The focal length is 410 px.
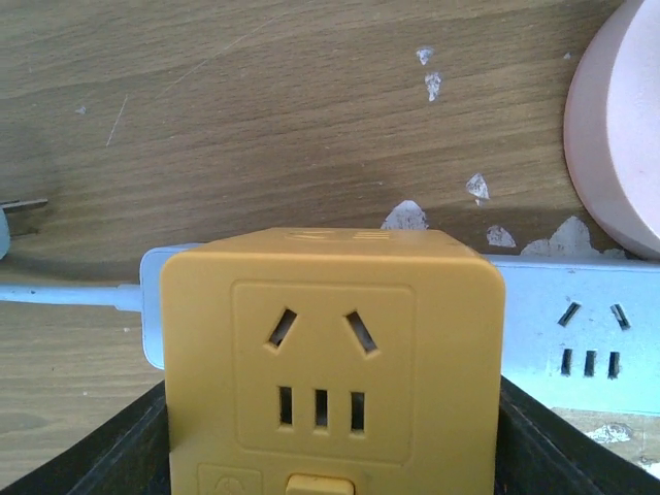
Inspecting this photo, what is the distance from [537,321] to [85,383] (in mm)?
185

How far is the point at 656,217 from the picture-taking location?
10.7 cm

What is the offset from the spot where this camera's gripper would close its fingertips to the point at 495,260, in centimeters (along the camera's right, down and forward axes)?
(5.1, -3.2, 3.0)

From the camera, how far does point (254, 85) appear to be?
0.150 meters

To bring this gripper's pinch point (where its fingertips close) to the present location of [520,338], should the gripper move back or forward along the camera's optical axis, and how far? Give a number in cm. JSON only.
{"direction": "forward", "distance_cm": 2.3}

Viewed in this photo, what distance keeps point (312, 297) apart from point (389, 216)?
85mm

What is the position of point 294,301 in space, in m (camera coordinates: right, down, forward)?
(-0.006, 0.008, 0.069)

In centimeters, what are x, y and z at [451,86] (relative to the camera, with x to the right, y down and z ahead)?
(4.2, -5.7, 13.8)

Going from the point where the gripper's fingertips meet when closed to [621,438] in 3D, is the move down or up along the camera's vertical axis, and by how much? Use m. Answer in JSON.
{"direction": "down", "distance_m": 0.033}

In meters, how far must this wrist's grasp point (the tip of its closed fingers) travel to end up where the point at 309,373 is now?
0.030

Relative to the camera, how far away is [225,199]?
157mm

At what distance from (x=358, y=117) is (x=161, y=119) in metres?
0.077

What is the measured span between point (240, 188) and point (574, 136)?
0.115 m

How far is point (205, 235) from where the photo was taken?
0.527ft

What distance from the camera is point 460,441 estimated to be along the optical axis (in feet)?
0.218

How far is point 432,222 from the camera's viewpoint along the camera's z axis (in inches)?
5.71

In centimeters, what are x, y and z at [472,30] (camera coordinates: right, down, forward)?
(4.9, -7.5, 13.5)

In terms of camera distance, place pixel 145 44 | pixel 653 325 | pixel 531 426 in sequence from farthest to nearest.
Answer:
pixel 145 44, pixel 653 325, pixel 531 426

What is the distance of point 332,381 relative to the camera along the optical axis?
0.224 ft

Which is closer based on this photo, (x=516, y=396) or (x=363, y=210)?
(x=516, y=396)

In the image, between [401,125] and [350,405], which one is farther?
[401,125]

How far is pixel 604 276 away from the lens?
0.113m

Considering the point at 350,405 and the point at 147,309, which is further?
the point at 147,309

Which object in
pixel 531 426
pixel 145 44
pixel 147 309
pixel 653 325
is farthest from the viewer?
pixel 145 44

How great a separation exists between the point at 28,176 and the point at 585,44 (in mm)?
219

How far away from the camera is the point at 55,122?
166 mm

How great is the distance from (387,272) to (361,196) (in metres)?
0.086
